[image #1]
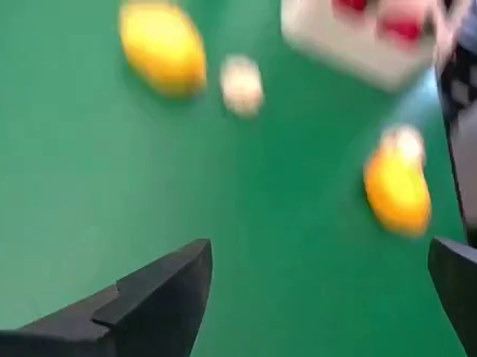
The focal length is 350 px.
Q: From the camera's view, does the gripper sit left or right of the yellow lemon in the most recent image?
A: right
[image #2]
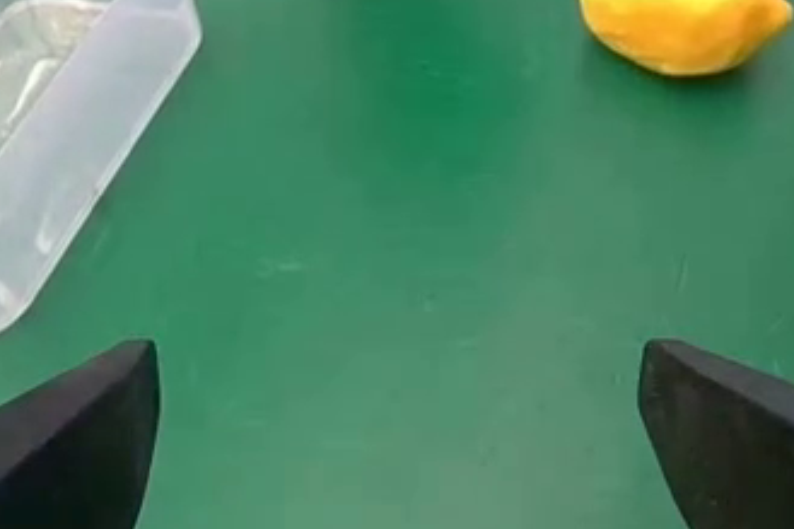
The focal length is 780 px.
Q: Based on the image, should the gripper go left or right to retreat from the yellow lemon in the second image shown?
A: left
